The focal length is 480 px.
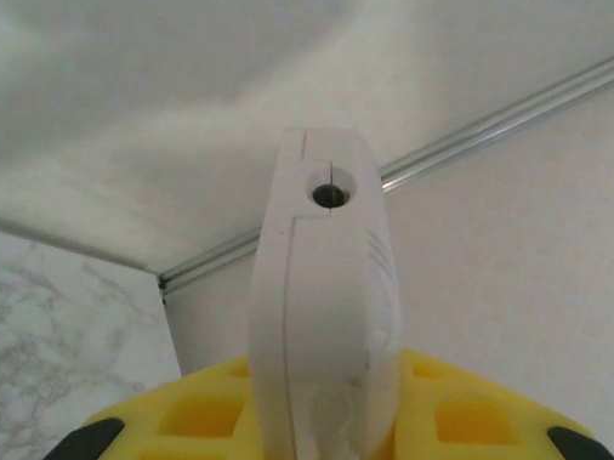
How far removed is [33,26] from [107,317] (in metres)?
0.407

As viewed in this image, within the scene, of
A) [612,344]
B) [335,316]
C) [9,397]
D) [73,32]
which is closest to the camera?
[335,316]

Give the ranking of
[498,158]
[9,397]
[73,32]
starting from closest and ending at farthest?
[73,32], [9,397], [498,158]

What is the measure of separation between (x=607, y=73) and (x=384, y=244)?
33.78 inches

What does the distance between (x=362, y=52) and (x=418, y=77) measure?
111mm

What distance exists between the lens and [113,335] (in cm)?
65.0

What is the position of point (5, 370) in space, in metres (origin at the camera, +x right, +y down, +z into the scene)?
(-0.295, 0.138, 0.477)

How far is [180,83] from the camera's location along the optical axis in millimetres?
458

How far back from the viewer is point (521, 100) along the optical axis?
2.459ft

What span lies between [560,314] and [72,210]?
0.690 meters

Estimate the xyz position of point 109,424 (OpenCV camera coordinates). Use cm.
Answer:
(-2.6, 2.6, 6.4)

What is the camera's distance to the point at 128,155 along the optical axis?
0.534 meters

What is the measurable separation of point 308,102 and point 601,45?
469mm

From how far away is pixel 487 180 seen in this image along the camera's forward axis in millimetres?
774

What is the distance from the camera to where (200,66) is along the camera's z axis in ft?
1.466

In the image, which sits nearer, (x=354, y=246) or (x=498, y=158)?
(x=354, y=246)

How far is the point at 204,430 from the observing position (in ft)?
0.223

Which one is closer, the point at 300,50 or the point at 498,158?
the point at 300,50

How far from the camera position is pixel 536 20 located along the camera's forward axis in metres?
0.557

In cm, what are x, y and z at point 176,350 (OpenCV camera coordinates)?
(-22.9, 21.2, 84.9)

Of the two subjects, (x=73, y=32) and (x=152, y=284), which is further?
(x=152, y=284)

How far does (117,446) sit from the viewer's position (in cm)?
6.0

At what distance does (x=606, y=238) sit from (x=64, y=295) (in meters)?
0.765
